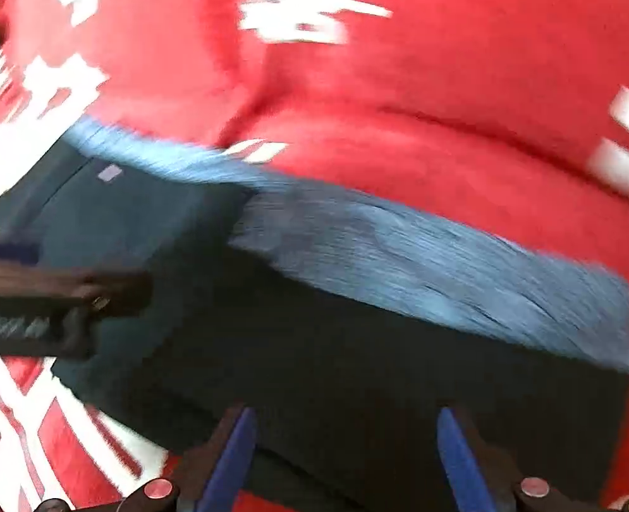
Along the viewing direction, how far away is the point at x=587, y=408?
about 14.8 cm

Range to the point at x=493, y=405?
about 16.2 cm

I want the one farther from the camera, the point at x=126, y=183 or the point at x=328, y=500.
the point at x=126, y=183

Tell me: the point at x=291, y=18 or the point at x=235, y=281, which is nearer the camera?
the point at x=235, y=281

